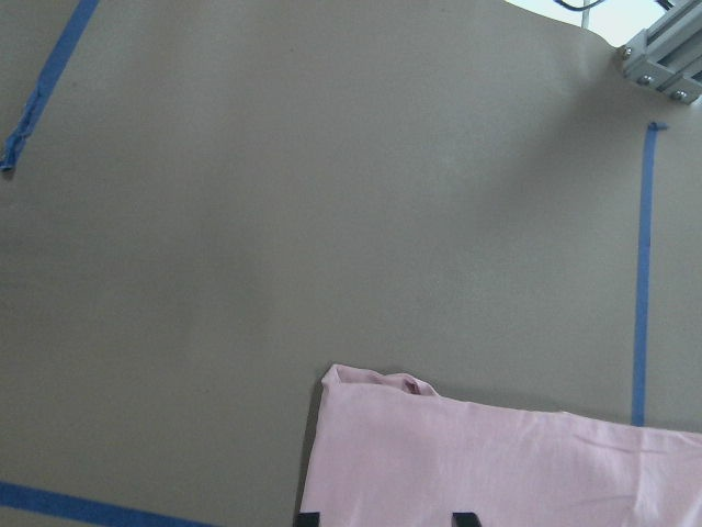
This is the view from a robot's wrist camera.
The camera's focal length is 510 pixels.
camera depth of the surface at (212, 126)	304 millimetres
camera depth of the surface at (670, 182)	390 millimetres
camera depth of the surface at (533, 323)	325 millimetres
